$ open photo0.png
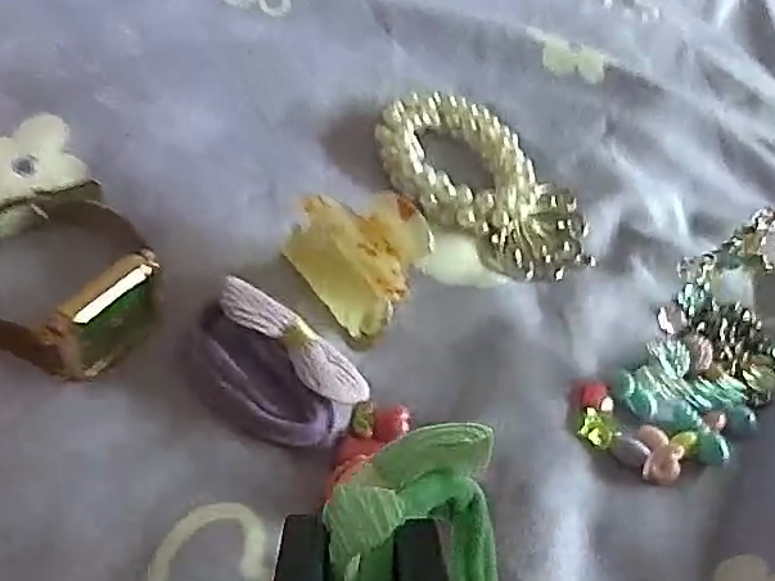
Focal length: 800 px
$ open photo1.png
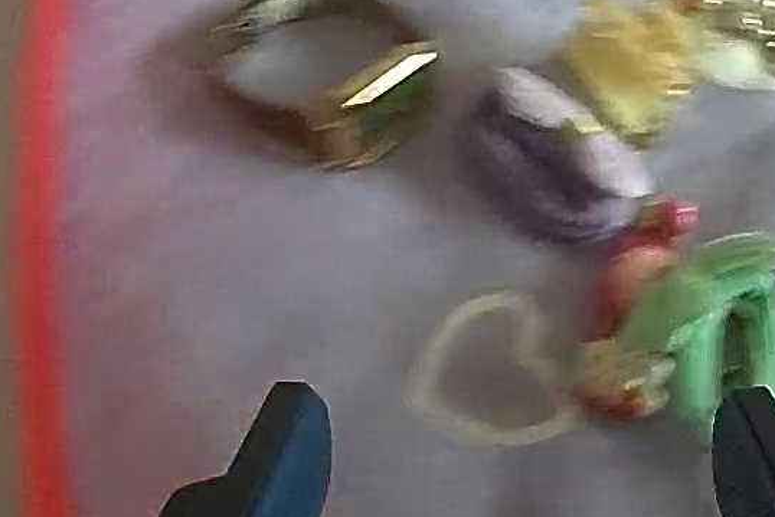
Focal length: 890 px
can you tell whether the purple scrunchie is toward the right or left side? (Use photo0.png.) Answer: Left
